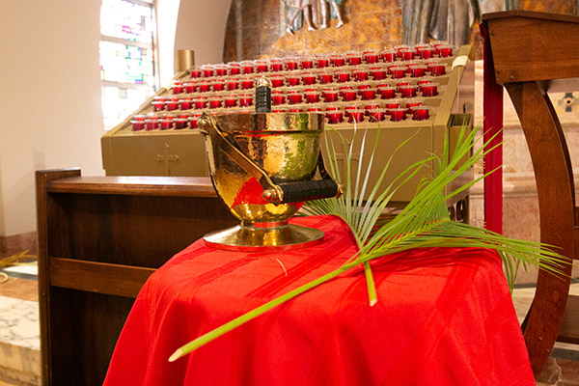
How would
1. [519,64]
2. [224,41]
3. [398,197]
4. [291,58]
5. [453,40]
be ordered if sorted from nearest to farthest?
[519,64], [398,197], [291,58], [453,40], [224,41]

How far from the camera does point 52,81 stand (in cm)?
529

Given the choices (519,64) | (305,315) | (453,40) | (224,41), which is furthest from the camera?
(224,41)

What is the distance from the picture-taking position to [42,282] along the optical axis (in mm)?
1909

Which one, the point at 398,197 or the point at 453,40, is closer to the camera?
the point at 398,197

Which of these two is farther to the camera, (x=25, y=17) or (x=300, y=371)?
(x=25, y=17)

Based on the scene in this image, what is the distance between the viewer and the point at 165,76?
27.4 feet

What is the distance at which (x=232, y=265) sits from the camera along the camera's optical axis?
0.76 metres

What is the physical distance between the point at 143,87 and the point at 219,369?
316 inches

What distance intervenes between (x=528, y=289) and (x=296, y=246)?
329 centimetres

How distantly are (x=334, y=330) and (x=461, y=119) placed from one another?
2.87 metres

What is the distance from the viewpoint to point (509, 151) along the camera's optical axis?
13.4 feet

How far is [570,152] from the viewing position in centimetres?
401

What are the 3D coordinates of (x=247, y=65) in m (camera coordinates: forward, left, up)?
(4.82, 0.38, 1.16)

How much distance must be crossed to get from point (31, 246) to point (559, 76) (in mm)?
4652

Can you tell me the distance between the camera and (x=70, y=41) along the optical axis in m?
5.49

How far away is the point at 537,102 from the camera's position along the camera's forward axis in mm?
1664

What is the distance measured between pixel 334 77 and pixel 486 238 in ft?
12.0

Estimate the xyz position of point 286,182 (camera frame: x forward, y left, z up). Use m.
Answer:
(0.85, 0.01, 0.02)

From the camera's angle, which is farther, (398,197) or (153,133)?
(153,133)

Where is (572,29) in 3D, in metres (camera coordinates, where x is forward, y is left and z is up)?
(1.54, -0.82, 0.47)

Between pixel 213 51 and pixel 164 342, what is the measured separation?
28.7 feet

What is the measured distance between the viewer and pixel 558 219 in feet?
5.52
